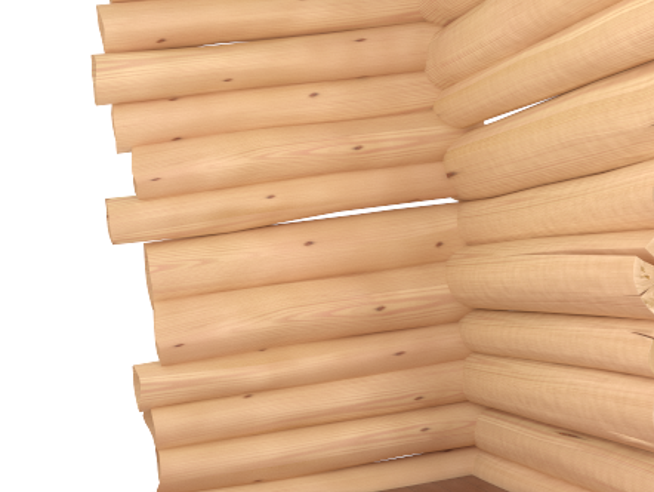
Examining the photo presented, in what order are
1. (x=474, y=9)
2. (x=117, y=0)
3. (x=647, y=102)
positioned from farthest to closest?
(x=117, y=0) > (x=474, y=9) > (x=647, y=102)

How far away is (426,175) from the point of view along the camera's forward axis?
9.51 m

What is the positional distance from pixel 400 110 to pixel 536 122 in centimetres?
193

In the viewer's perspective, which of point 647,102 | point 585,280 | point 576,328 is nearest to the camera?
point 647,102

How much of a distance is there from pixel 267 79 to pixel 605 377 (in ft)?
11.1

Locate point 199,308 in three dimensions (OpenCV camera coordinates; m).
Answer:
(-0.89, 0.44, 9.10)

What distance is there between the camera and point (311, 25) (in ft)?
30.5

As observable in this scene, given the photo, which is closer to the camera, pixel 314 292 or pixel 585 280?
pixel 585 280

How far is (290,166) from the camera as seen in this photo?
30.3 ft

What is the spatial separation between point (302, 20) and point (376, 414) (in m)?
2.85

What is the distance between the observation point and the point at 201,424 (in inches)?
358

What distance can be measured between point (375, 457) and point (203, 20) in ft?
10.8

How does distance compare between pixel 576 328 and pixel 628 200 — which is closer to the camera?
pixel 628 200

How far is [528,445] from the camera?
8384 mm

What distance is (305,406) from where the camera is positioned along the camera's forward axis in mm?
9249

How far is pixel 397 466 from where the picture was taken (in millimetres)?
9433

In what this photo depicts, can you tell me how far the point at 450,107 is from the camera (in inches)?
361

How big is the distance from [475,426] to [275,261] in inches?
73.7

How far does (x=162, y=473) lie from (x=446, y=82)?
3.37 meters

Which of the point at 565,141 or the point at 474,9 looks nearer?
the point at 565,141

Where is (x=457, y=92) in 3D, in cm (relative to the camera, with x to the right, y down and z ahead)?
(89, -104, 897)

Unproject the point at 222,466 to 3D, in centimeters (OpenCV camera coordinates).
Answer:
(-73, 153, 909)

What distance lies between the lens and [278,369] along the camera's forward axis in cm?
919
